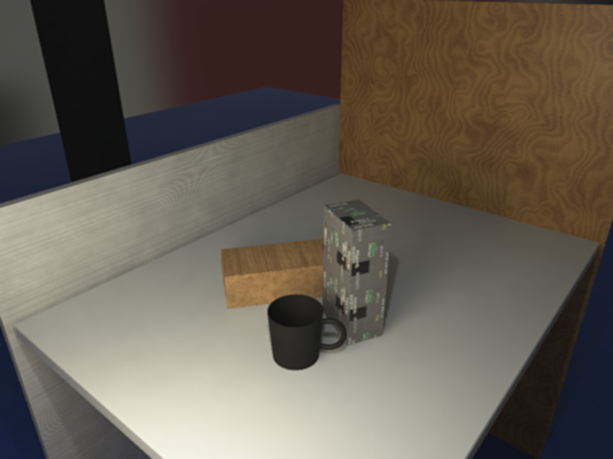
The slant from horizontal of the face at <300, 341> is 86°.
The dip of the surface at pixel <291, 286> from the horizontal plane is 90°.
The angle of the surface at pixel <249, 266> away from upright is 90°.
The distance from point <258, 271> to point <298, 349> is 21.5 centimetres.
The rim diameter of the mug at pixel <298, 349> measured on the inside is 9.1 centimetres.
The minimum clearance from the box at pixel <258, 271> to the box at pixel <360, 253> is 4.0 centimetres.
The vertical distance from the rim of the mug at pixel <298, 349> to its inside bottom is 9.0 centimetres.
